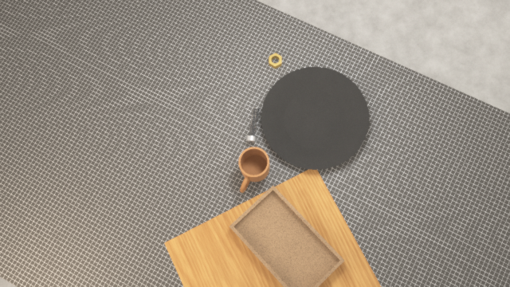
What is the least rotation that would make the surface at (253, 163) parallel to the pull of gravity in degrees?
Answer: 90
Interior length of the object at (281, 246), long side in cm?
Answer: 22.1
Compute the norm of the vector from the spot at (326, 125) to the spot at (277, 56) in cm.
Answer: 21.7
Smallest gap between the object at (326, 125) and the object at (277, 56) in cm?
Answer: 3.5
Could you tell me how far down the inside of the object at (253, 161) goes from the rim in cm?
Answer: 6.2
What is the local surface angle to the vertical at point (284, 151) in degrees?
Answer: 70
